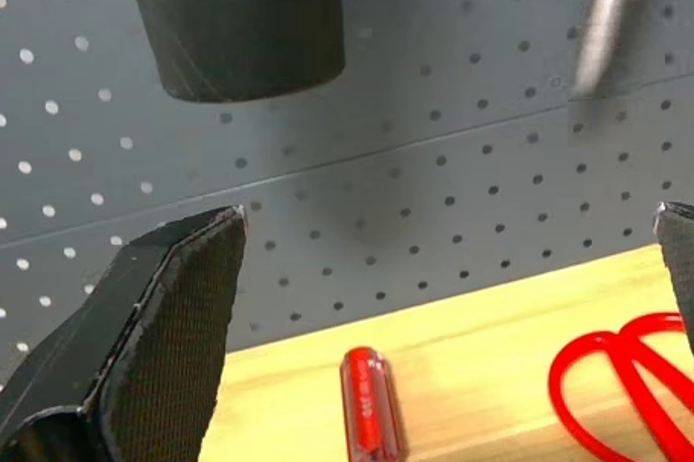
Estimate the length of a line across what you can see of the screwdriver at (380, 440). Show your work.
True span ≈ 2.5 cm
Opposite edges: (347, 444), (401, 439)
Span in pixels = √((401 − 347)² + (444 − 439)²) = 54 px
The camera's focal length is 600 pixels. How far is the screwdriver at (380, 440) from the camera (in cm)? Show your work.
Distance from the camera = focal length × true span ÷ span in pixels = 600 × 2.5 ÷ 54 = 27.8 cm
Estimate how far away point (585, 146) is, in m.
0.340
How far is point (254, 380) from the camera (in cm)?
32.7
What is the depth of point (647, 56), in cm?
31.0
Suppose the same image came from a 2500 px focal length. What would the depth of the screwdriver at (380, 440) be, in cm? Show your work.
Distance from the camera = focal length × true span ÷ span in pixels = 2500 × 2.5 ÷ 54 = 115.7 cm
